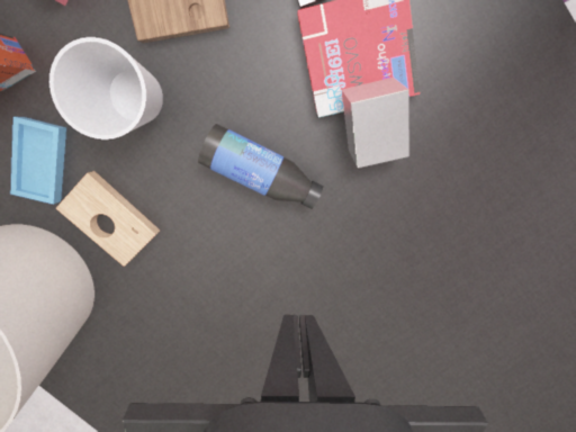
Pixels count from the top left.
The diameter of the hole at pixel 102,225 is 31 mm.
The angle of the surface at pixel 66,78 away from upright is 10°.
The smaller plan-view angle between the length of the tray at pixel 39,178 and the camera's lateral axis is 76°.
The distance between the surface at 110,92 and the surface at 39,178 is 137 mm.
